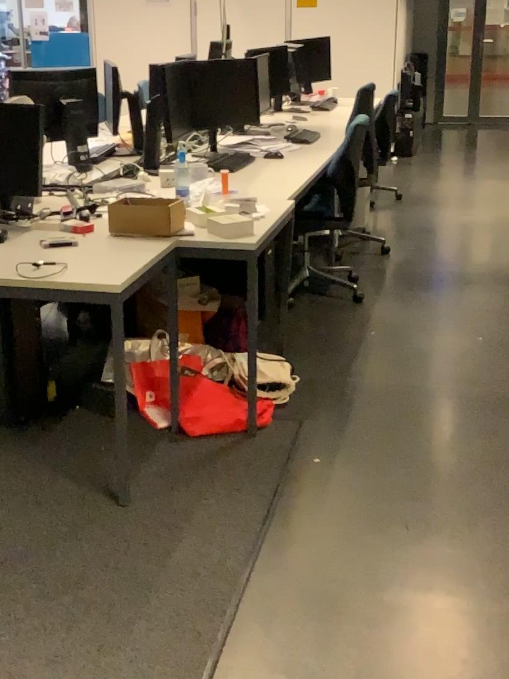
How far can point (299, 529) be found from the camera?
2988 millimetres

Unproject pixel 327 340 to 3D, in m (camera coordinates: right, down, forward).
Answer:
(0.34, 0.00, 4.64)

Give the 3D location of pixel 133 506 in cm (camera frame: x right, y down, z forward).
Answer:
(-38, 52, 312)

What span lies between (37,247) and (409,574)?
1.58 meters

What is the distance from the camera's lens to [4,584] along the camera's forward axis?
8.85ft

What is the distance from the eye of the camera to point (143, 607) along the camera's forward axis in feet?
8.55

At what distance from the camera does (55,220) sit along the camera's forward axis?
366 cm

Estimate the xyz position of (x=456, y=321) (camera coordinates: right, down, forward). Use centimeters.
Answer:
(100, -9, 488)

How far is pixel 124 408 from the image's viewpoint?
3843 millimetres

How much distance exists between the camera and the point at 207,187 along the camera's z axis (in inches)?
162

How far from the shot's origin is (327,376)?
4.19m

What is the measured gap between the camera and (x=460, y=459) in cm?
343

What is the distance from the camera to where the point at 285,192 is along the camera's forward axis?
14.1 feet
